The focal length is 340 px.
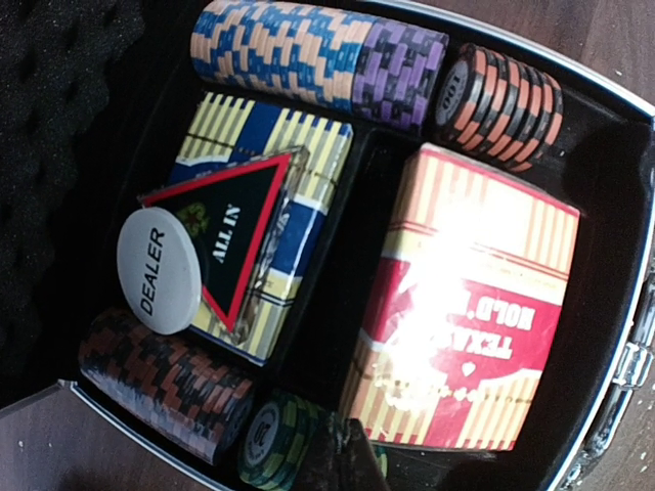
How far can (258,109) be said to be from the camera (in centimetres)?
12.0

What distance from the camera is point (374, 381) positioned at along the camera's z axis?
9.5cm

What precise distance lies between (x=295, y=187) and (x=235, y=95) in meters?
0.05

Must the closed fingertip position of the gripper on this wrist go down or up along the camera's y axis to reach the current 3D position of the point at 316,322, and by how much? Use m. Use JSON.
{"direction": "up", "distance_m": 0.027}

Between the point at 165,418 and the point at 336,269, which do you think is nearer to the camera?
the point at 165,418

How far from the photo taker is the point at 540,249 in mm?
101

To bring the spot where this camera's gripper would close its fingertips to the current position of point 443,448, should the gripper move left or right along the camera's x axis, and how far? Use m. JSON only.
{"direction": "right", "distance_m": 0.035}

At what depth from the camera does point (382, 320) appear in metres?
0.10

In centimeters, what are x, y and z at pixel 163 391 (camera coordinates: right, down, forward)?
(-6.0, 4.7, 10.2)

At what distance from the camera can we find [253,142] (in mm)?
119

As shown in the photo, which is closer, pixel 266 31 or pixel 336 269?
pixel 266 31

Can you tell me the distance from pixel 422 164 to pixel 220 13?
3.76 inches

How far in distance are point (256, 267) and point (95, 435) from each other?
0.17m

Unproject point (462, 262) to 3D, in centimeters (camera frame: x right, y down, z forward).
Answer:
(3.7, 0.2, 9.8)

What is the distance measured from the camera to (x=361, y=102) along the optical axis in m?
0.11

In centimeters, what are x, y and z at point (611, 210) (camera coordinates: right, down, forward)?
(10.2, -1.7, 9.9)

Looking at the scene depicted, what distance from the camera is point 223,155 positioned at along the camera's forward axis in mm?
121

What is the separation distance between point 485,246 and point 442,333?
30mm

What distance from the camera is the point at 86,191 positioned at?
0.366ft

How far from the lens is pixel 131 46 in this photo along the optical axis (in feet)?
0.36

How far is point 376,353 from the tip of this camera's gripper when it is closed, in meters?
0.03

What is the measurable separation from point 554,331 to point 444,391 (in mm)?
45

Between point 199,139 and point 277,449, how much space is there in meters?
0.12

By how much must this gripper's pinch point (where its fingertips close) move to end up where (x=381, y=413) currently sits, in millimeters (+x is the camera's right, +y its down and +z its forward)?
(12, -6, 2)

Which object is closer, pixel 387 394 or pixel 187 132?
pixel 387 394
